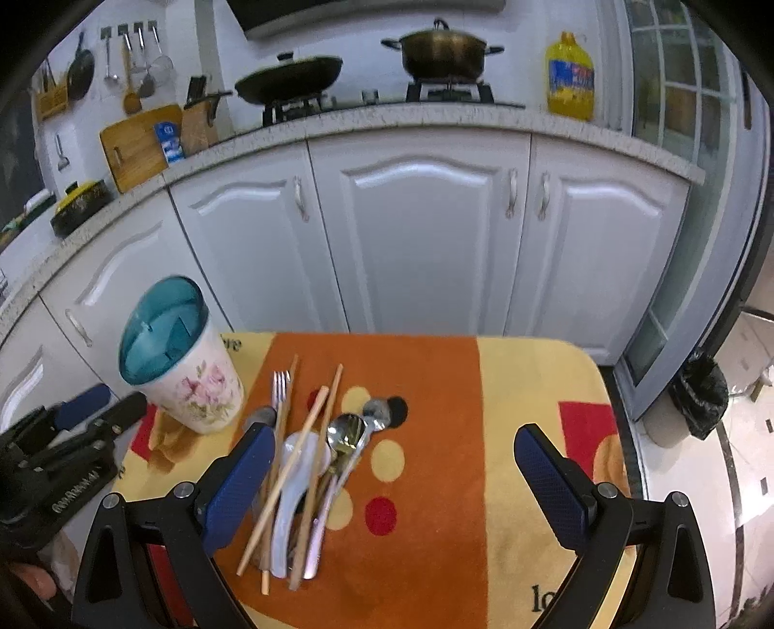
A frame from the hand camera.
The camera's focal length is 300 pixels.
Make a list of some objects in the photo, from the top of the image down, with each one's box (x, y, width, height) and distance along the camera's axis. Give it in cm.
- black gas stove: [263, 80, 232, 47], 57.9 cm
- wooden knife block: [181, 102, 37, 55], 71.7 cm
- white floral cup: [119, 276, 125, 158], 24.2 cm
- wooden chopstick: [259, 354, 39, 241], 29.1 cm
- wooden chopstick: [289, 364, 54, 227], 18.6 cm
- metal fork: [271, 370, 19, 45], 31.9 cm
- wooden chopstick: [237, 386, 92, 190], 20.9 cm
- metal spoon: [304, 414, 62, 165], 26.7 cm
- white spoon: [270, 432, 61, 146], 23.4 cm

